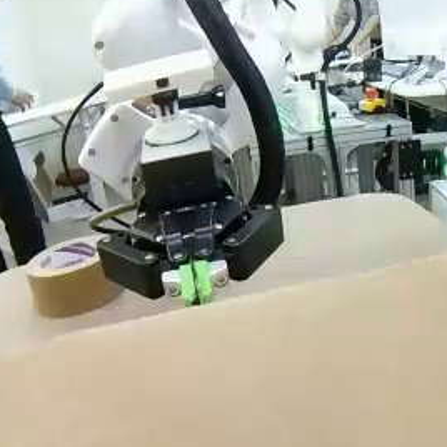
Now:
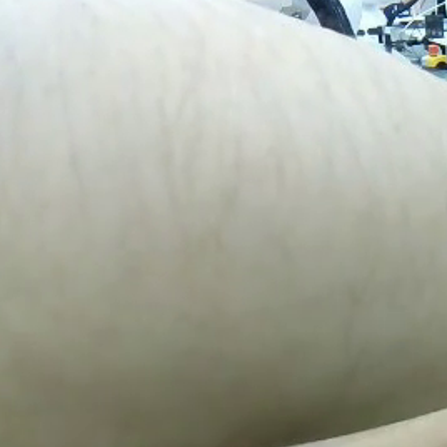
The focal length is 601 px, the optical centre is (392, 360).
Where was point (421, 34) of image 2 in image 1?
[359, 77]
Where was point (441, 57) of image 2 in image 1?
[378, 101]
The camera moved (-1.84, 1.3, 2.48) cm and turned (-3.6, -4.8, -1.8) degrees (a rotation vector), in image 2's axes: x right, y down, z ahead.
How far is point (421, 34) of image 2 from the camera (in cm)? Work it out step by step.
In image 1: (359, 77)
Lens distortion: too large to triangulate
Estimated depth ~ 227.3 cm
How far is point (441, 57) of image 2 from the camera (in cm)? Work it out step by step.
In image 1: (378, 101)
Lens distortion: too large to triangulate
Estimated depth ~ 204.8 cm
